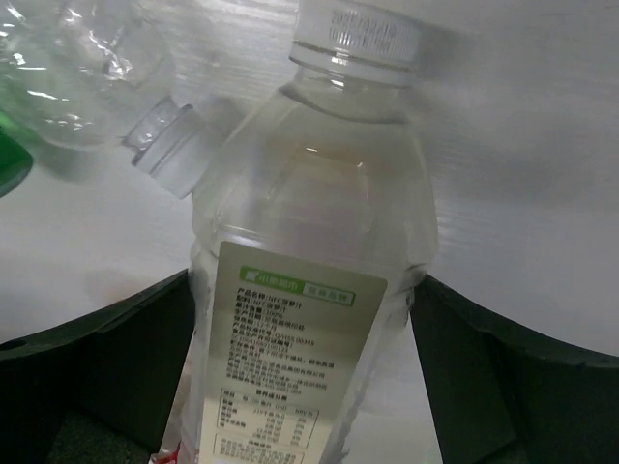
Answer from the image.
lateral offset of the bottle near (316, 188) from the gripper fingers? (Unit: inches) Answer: 0.2 right
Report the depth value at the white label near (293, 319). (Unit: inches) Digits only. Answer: 4.7
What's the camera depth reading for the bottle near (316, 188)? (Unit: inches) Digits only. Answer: 4.4
